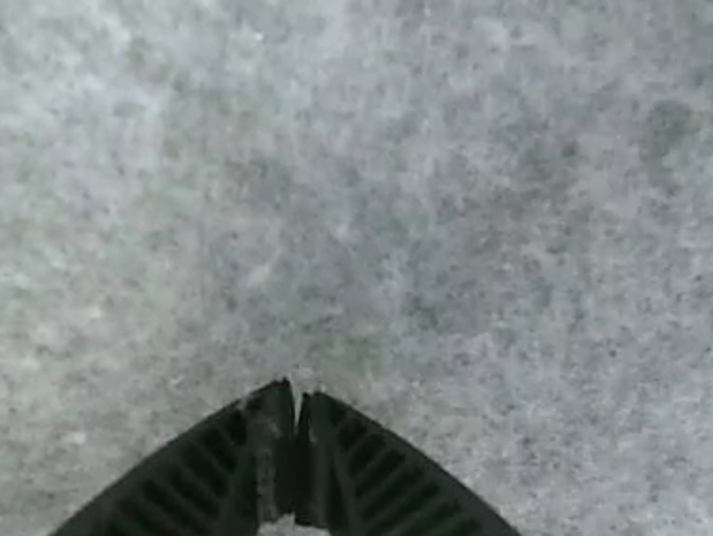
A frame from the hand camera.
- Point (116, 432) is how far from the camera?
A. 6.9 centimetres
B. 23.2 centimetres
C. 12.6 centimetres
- C
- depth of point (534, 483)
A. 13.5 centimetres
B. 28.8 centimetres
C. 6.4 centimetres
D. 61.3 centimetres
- A
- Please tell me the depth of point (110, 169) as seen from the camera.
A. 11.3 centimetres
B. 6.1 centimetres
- A
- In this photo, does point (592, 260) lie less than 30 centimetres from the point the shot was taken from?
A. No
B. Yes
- B
